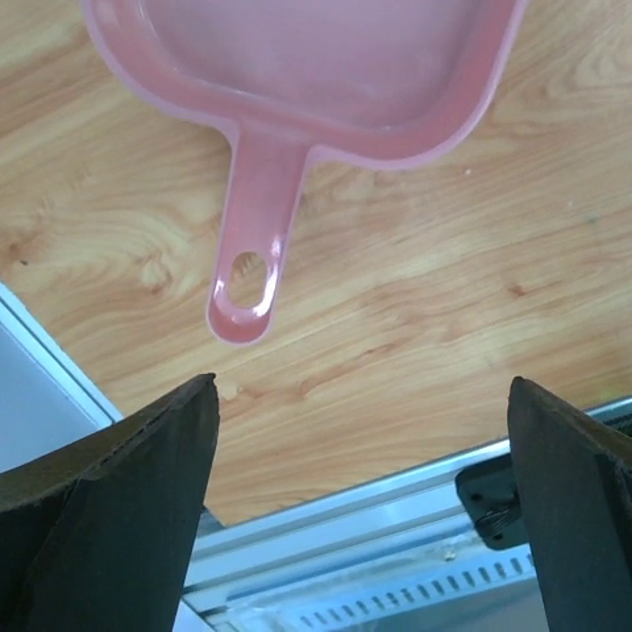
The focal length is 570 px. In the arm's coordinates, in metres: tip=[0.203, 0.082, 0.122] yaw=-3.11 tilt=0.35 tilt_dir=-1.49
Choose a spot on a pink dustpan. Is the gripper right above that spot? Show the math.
Pink dustpan: at (328, 79)
Where the gripper would land: (369, 224)
Error right in the picture ≈ -0.016 m
Error up in the picture ≈ 0.059 m
Picture right, in the arm's axes = (cos(yaw), sin(yaw)) = (cos(-3.11), sin(-3.11)) = (-1.000, -0.032)
Picture up, in the arm's axes = (-sin(yaw), cos(yaw)) = (0.032, -1.000)
Move = error right × picture right + error up × picture up = -0.016 × (-1.000, -0.032) + 0.059 × (0.032, -1.000) = (0.018, -0.058) m
Target = tip + move = (0.203, 0.082) + (0.018, -0.058) = (0.221, 0.024) m
Distance to move = √(0.018² + (-0.058)²) = 0.061 m
Lined up (within 0.02 m)? 0.061 ≥ 0.02, so no
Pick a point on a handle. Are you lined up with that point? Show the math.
Handle: at (270, 157)
Where the gripper would land: (369, 224)
Error right in the picture ≈ -0.036 m
Error up in the picture ≈ 0.035 m
Picture right, in the arm's axes = (cos(yaw), sin(yaw)) = (cos(-3.11), sin(-3.11)) = (-1.000, -0.032)
Picture up, in the arm's axes = (-sin(yaw), cos(yaw)) = (0.032, -1.000)
Move = error right × picture right + error up × picture up = -0.036 × (-1.000, -0.032) + 0.035 × (0.032, -1.000) = (0.037, -0.034) m
Target = tip + move = (0.203, 0.082) + (0.037, -0.034) = (0.240, 0.048) m
Distance to move = √(0.037² + (-0.034)²) = 0.050 m
Lined up (within 0.02 m)? 0.050 ≥ 0.02, so no
